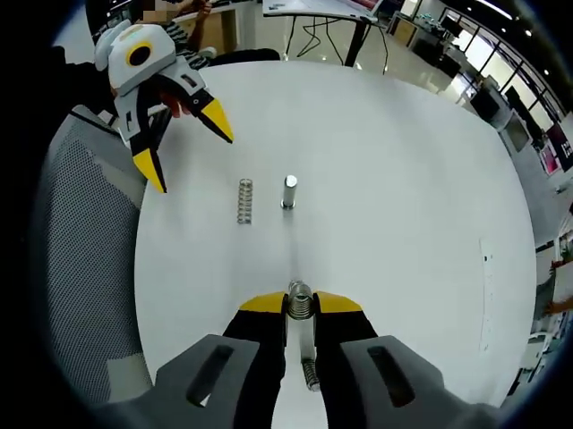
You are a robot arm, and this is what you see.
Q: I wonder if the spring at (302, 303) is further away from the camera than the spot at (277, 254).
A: No
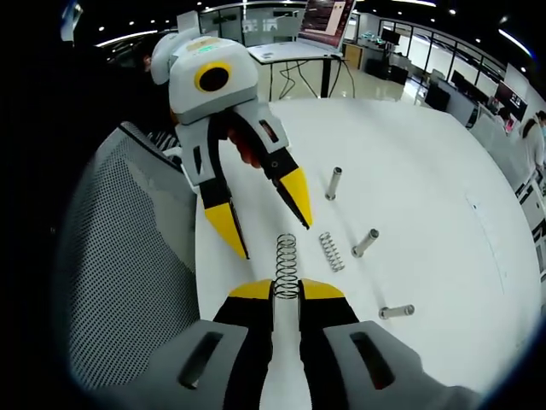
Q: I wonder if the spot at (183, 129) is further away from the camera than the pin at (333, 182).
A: No
